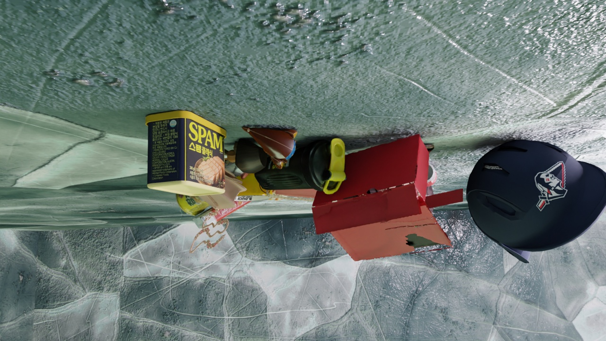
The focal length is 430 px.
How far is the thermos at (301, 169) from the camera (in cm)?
85.9
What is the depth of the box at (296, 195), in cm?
108.0
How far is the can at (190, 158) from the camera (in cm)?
66.6
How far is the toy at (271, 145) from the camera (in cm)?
73.8
